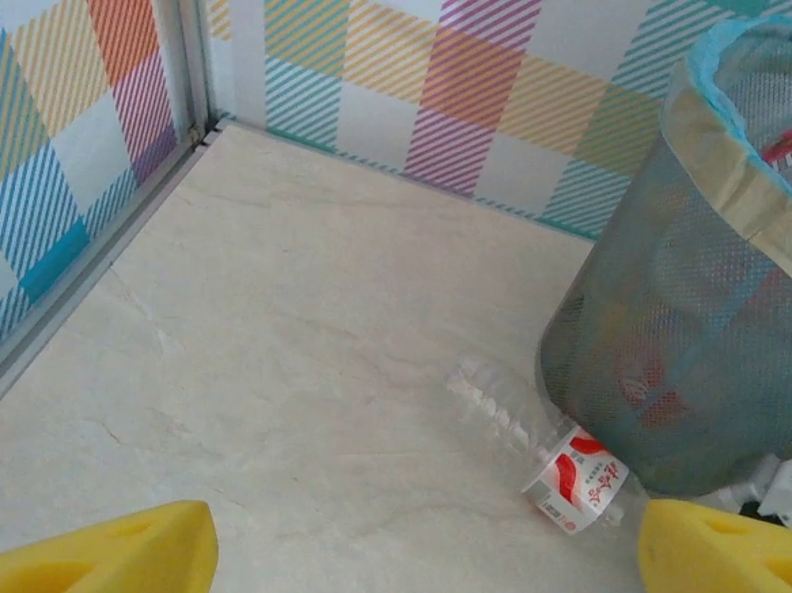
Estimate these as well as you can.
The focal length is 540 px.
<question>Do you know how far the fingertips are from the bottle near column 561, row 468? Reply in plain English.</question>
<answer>Something like 0.312 m.</answer>
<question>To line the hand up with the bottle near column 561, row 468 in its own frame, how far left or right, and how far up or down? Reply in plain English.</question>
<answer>It's 0.099 m right and 0.186 m down.</answer>
